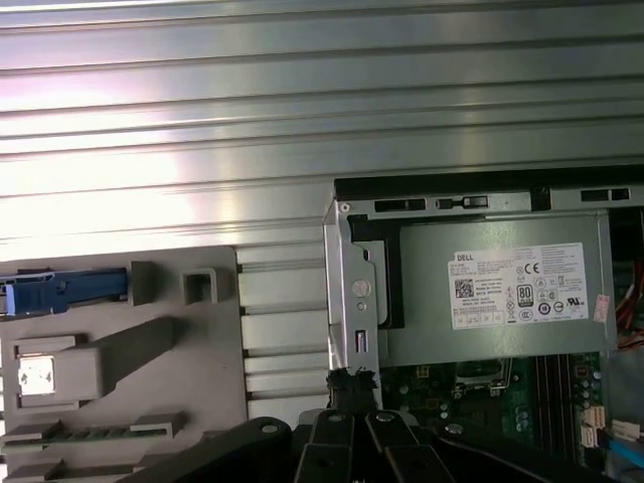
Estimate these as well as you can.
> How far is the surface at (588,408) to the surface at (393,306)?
274 mm
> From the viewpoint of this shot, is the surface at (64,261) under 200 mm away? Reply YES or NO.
NO
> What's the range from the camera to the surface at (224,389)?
361 mm
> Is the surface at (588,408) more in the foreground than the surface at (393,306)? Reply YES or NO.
NO
